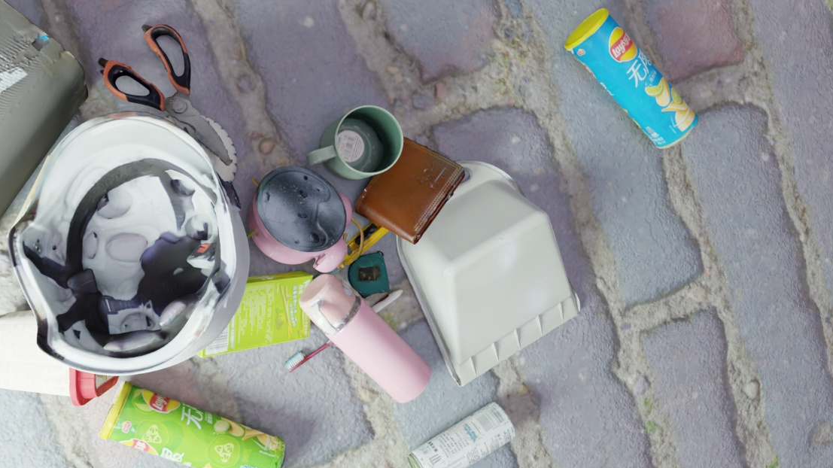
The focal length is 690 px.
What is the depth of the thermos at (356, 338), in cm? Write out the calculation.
Edge pixels: (312, 279), (427, 385)
Real span across the line of sight ≈ 19.8 cm
Span in pixels = sqrt((427 - 312)^2 + (385 - 279)^2) = 156 px
Depth = focal length * real span / span in pixels = 690 * 19.8 / 156 = 87.6 cm
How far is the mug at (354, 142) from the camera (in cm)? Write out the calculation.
Edge pixels: (307, 153), (401, 153)
Real span across the line of sight ≈ 11.6 cm
Span in pixels = 401 - 307 = 94 px
Depth = focal length * real span / span in pixels = 690 * 11.6 / 94 = 85.1 cm
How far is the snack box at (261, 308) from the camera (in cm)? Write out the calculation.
Edge pixels: (197, 354), (309, 332)
Real span across the line of sight ≈ 14.0 cm
Span in pixels = sqrt((309 - 197)^2 + (354 - 332)^2) = 114 px
Depth = focal length * real span / span in pixels = 690 * 14.0 / 114 = 84.7 cm
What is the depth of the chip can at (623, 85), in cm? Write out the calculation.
Edge pixels: (580, 23), (686, 136)
Real span across the line of sight ≈ 22.0 cm
Span in pixels = sqrt((686 - 580)^2 + (136 - 23)^2) = 155 px
Depth = focal length * real span / span in pixels = 690 * 22.0 / 155 = 97.9 cm
